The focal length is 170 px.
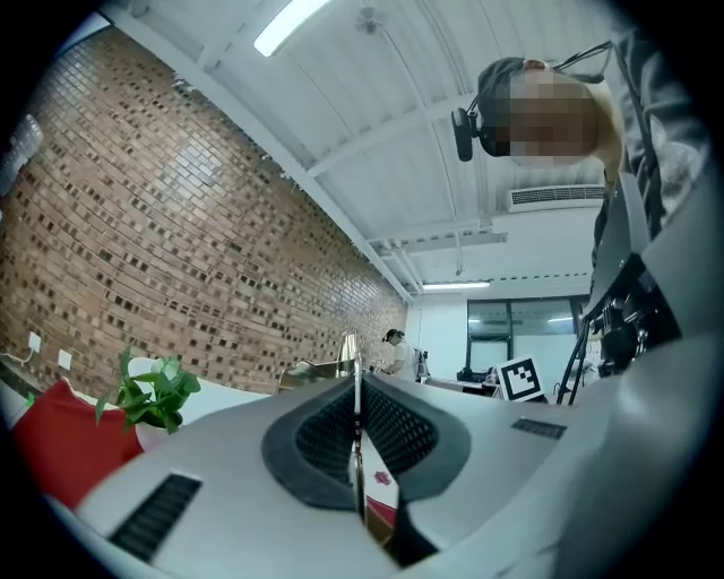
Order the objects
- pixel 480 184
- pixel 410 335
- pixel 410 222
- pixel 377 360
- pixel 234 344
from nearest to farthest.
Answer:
pixel 234 344 → pixel 480 184 → pixel 410 222 → pixel 377 360 → pixel 410 335

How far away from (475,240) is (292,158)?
3.463 m

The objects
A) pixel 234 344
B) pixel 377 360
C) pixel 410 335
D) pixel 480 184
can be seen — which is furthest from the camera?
pixel 410 335

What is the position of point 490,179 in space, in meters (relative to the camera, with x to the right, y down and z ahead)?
(1.843, -1.578, 1.917)

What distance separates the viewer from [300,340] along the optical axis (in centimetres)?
201.4

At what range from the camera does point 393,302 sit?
4.533 metres

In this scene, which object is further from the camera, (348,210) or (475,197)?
(348,210)

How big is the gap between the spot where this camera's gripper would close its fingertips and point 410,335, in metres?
5.380

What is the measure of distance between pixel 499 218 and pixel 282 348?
335.3 cm

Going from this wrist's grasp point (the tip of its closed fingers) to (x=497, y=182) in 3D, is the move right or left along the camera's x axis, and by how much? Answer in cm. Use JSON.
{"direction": "right", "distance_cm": 196.2}

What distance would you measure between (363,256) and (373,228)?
654 millimetres

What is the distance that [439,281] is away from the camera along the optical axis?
507.5 centimetres

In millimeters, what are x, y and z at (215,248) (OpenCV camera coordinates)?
(-1334, -351, 1238)

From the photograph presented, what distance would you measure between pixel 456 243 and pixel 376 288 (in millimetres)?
1895

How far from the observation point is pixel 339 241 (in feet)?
9.158

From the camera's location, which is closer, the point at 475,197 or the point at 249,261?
the point at 249,261

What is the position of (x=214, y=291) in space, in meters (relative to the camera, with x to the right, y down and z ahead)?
(-1.317, 0.036, 1.229)

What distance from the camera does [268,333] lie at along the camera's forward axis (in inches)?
65.52

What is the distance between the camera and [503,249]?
3103mm

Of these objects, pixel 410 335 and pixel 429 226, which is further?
pixel 410 335

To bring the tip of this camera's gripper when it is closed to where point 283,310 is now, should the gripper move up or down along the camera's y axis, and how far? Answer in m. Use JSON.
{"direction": "down", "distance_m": 0.212}

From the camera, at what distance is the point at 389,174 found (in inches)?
91.26

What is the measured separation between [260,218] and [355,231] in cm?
184.6

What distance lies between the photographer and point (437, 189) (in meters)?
2.359

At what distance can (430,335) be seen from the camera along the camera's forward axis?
4.842 m

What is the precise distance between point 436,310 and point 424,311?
1.172 feet

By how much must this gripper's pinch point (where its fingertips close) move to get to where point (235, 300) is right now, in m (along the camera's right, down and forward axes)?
(-1.211, 0.070, 1.281)
